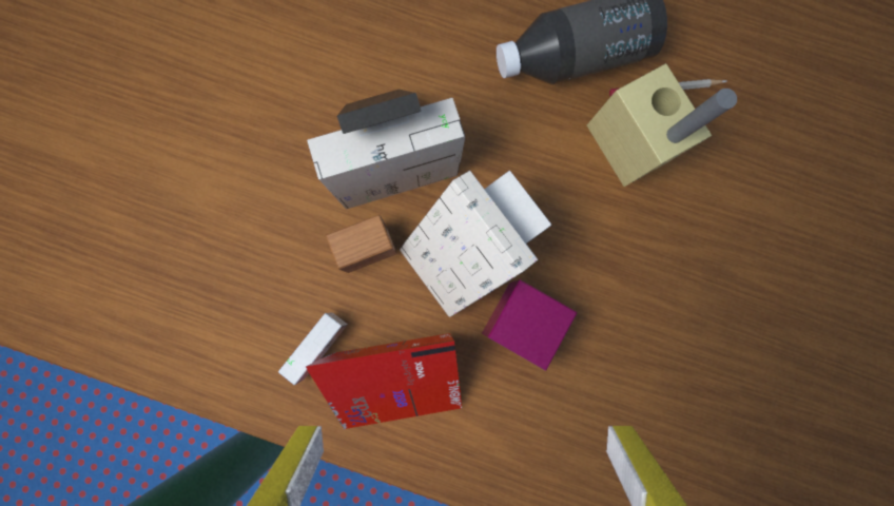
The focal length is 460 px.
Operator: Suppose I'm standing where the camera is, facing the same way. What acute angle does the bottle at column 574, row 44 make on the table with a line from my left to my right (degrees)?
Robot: 16 degrees.
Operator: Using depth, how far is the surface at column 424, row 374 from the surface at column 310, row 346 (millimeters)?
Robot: 106 mm.
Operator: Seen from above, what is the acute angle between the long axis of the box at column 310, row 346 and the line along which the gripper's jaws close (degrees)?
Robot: 52 degrees.
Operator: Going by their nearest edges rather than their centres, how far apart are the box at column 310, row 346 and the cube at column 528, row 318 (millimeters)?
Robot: 126 mm.
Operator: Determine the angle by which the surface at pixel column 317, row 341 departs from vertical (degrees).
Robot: 90 degrees.
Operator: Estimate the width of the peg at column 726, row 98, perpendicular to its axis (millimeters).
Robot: 14 mm.
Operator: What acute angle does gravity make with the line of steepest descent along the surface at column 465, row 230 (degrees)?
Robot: 25 degrees.
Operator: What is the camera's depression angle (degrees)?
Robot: 83 degrees.
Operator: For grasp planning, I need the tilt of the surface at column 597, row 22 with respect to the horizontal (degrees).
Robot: 5 degrees.
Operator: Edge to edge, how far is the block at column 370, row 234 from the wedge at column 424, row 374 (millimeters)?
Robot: 71 mm.
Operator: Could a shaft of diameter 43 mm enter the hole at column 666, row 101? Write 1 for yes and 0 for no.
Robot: 0
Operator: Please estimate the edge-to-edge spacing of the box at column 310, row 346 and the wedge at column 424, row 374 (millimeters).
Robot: 6 mm.
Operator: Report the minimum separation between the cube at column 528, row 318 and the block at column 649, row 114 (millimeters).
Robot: 140 mm.
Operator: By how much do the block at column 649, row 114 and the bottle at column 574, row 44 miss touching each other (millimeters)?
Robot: 28 mm.
